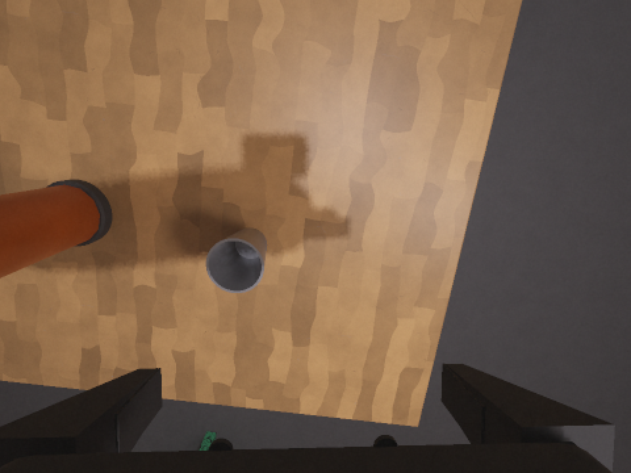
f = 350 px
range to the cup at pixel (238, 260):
19 inches
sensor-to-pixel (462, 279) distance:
48 inches
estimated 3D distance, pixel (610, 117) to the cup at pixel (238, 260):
49 inches
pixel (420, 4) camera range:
16 inches
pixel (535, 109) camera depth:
42 inches
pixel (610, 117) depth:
42 inches
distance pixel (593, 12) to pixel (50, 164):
55 inches
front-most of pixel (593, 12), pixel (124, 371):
Pixel (124, 371)
